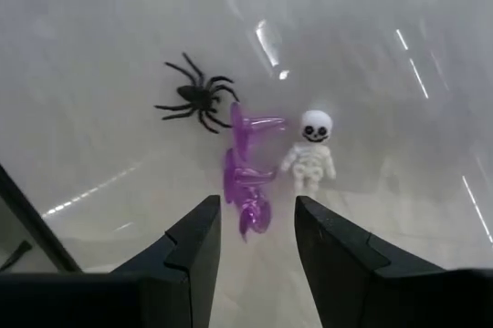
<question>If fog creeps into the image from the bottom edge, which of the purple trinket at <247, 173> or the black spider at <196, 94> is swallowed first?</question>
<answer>the purple trinket</answer>
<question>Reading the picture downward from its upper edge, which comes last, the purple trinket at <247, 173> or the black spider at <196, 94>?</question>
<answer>the purple trinket</answer>
